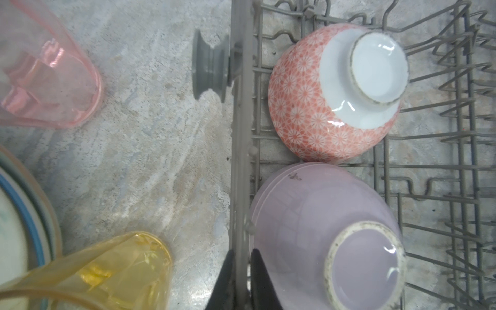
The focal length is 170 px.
Input: After a left-right mirror of this image, would the part of the small lilac ceramic bowl near 326,239 sit in the right or left half?
Output: Left.
Input: To find the small pink flower-patterned bowl near 338,83 in a copy of this photo rotated 180 degrees, should you look on the left or right?
Output: Left.
